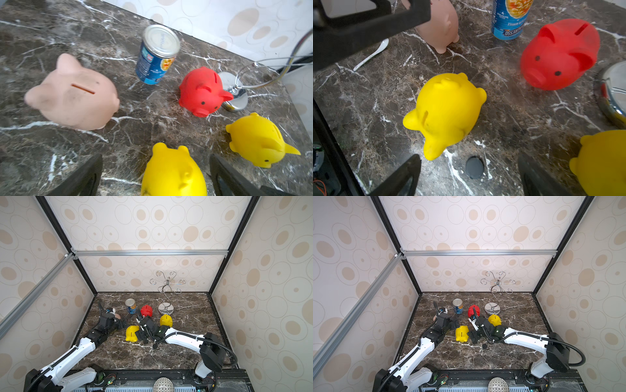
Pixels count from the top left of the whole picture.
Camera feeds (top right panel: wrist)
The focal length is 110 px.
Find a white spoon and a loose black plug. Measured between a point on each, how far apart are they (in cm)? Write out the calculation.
White spoon: at (372, 54), depth ≈ 31.7 cm
Loose black plug: at (474, 167), depth ≈ 20.4 cm
Gap across the image ≈ 37.6 cm
Depth gap = 31.7 - 20.4 = 11.3 cm
Total distance = √(gap across the image² + depth gap²) = √(37.6² + 11.3²) = 39.3 cm
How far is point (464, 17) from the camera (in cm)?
33.0
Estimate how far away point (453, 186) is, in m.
0.20
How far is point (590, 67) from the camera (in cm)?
14.4
